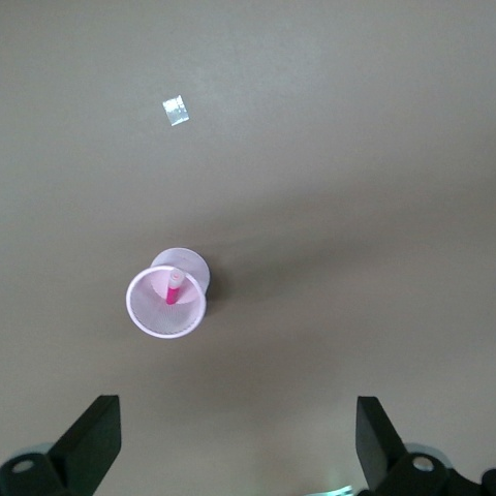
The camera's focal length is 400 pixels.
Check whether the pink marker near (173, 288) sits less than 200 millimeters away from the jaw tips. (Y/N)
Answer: N
